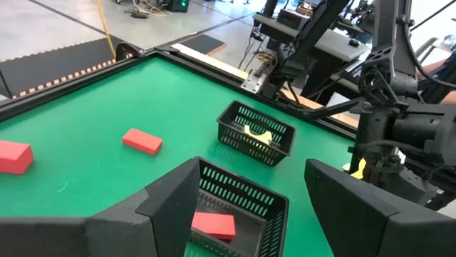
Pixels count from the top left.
Would pushing the salmon-red bar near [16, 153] to the right, as seen from the camera, move it toward the salmon-red block near [214, 224]? Return JSON.
Answer:
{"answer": "yes"}
If my eyes are on the salmon-red bar and I'm where the camera is, should I glance right or left to spot the salmon-red block near [214, 224]? Return JSON.
Answer:
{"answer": "right"}
In top-left-origin pixel coordinates, would checking whether the y of the salmon-red bar exceeds the y of the salmon-red block near [214, 224] return true? Return JSON.
Answer:
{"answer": "no"}
If this picture were rotated 90 degrees counterclockwise, which of the salmon-red bar or the salmon-red block near [214, 224] would be further left? Return JSON.
Answer:
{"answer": "the salmon-red bar"}
